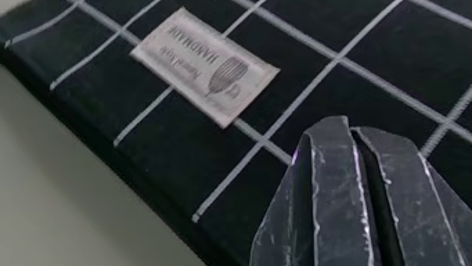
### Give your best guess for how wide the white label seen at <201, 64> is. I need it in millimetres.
My estimate is 23 mm.

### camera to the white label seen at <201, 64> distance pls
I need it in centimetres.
17.8 cm from the camera.

